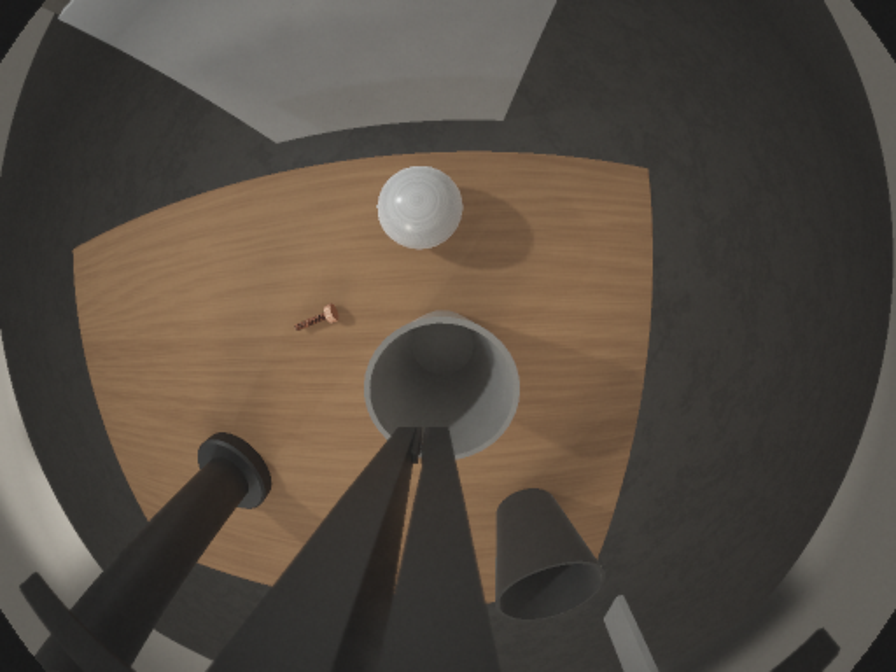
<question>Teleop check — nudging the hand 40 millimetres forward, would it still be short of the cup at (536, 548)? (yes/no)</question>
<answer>yes</answer>
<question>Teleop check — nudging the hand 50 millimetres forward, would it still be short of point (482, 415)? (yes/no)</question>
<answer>yes</answer>
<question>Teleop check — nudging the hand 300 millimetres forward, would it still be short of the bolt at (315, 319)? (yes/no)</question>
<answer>no</answer>
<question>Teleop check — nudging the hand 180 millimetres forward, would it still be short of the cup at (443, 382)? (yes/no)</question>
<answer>no</answer>
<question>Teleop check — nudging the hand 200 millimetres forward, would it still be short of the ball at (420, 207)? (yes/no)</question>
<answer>no</answer>
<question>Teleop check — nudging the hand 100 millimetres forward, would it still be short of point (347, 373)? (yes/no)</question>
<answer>yes</answer>
